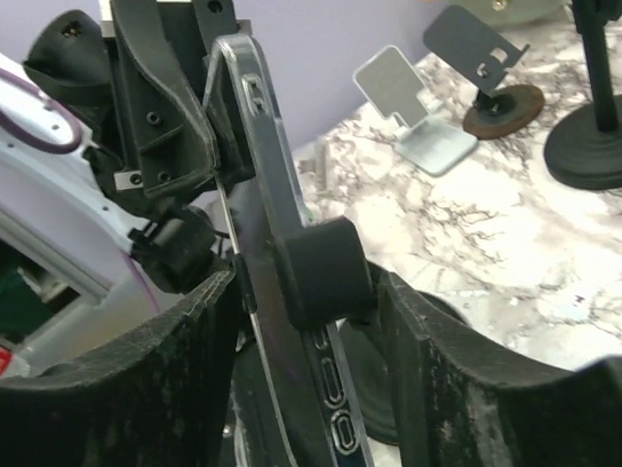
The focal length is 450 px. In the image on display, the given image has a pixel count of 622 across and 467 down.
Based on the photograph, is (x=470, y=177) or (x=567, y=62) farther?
(x=567, y=62)

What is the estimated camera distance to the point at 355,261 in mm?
127

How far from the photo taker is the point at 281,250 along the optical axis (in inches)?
4.87

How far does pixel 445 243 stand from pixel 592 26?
21.3cm

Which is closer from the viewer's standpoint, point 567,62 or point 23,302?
point 567,62

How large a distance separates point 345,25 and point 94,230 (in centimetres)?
55.2

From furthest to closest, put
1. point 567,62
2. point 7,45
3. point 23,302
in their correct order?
1. point 23,302
2. point 7,45
3. point 567,62

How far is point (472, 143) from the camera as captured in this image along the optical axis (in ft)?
1.642

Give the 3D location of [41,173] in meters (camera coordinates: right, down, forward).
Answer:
(-0.271, -0.061, 0.455)

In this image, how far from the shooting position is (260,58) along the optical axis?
13.0 centimetres

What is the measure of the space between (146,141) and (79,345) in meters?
0.648

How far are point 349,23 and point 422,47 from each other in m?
0.146

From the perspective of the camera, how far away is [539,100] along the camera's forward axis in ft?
1.596

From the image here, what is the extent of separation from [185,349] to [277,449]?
1.090ft

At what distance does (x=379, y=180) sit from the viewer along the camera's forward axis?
57.1 cm

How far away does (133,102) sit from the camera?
22.0cm

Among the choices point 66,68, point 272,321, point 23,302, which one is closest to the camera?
point 272,321

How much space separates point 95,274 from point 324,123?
49.2 centimetres

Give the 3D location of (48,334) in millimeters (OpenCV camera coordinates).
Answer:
(-491, 189, 850)

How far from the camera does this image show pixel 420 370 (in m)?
0.087

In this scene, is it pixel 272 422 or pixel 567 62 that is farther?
pixel 567 62

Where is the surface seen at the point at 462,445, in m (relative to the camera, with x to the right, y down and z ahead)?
(0.021, 0.029, 0.061)

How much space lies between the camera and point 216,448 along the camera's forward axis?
0.122 meters
